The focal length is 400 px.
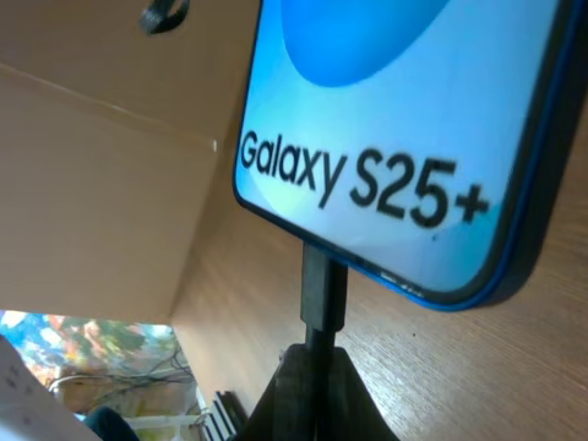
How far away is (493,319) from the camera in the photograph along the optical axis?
265 millimetres

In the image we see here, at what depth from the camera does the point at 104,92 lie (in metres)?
0.722

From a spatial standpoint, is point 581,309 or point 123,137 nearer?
point 581,309

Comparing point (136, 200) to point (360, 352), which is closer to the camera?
point (360, 352)

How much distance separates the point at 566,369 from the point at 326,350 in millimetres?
211

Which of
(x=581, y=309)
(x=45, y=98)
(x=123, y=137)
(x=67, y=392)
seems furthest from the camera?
(x=67, y=392)

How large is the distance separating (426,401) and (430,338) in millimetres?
46

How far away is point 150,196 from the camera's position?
0.802m

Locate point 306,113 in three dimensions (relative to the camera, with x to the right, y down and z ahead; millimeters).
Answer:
(3, -20, 75)

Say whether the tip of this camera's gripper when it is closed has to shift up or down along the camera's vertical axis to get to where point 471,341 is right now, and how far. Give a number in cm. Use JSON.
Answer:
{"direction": "down", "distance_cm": 5.2}

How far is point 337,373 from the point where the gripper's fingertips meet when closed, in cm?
1.9

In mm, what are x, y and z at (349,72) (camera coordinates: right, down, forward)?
(9, -25, 66)

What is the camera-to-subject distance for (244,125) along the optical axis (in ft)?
0.318

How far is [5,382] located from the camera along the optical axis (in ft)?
0.799

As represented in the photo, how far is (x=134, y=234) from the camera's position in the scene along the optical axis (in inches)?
31.86

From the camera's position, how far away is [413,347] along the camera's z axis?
1.039 feet

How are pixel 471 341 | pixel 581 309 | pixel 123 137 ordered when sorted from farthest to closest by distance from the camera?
1. pixel 123 137
2. pixel 471 341
3. pixel 581 309

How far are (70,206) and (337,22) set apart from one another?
793 millimetres

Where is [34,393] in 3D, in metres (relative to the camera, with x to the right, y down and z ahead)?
(-0.163, 0.110, 0.263)

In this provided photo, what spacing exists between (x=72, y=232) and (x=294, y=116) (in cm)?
79.6

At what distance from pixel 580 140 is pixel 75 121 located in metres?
0.746

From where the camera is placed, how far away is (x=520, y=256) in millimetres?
43

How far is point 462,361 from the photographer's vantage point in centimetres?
27.7

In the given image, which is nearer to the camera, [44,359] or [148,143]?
[148,143]

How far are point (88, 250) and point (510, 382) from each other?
2.473 feet

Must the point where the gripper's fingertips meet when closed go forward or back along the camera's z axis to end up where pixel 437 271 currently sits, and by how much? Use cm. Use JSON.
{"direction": "back", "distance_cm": 4.6}

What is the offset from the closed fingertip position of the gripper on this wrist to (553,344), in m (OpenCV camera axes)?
(0.151, 0.041, 0.135)
